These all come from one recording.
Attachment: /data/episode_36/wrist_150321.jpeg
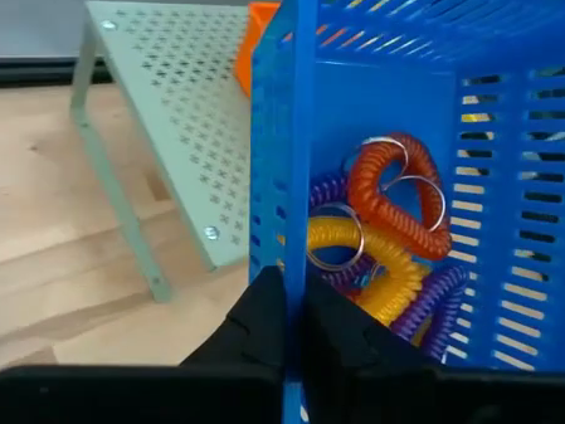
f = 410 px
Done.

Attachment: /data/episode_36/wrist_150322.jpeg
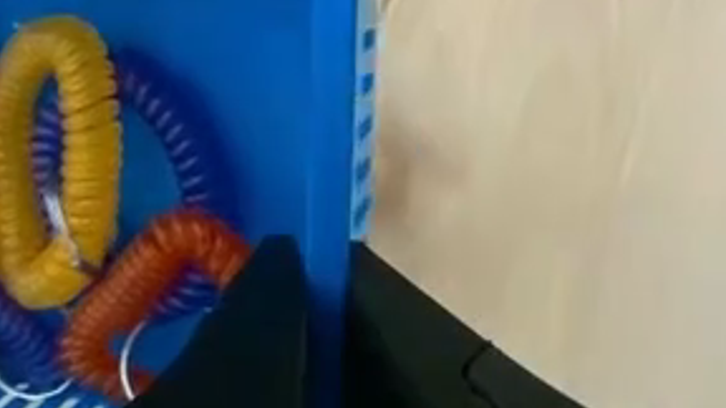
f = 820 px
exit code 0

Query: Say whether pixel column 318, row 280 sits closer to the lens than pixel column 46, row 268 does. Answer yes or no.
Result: Yes
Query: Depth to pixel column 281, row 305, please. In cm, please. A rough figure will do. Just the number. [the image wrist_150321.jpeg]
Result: 8
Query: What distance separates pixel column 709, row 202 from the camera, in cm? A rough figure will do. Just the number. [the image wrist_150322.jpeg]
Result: 35
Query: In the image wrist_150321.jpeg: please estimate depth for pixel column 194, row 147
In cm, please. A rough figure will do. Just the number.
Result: 28
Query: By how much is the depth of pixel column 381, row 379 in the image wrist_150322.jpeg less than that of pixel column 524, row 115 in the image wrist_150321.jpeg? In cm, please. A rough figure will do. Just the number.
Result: 10
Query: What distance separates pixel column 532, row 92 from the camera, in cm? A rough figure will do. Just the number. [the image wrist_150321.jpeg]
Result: 17
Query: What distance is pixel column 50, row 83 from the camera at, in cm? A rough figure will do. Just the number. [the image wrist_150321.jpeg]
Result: 38
